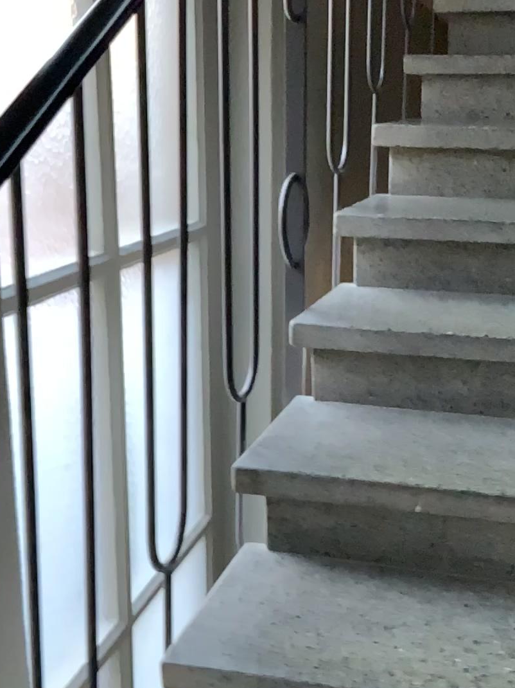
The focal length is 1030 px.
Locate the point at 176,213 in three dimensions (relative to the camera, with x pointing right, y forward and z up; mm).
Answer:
(-196, 2510, 317)

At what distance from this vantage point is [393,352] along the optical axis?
6.15ft

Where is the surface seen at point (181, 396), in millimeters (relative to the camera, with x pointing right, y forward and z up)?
(-203, 2769, -140)

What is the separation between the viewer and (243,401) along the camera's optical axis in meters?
3.03

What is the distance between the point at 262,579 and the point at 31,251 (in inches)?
25.4

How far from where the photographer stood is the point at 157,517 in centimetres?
251

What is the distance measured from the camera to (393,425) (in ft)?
5.98

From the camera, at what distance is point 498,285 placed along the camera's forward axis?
6.91ft

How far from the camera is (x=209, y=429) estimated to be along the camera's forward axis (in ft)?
9.70

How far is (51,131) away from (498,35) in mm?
1569

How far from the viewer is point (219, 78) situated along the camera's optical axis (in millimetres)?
2741

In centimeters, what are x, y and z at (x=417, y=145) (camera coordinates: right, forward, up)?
(39, 246, 48)

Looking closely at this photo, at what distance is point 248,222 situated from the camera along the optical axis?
9.53ft

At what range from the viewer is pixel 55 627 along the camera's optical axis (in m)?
1.58
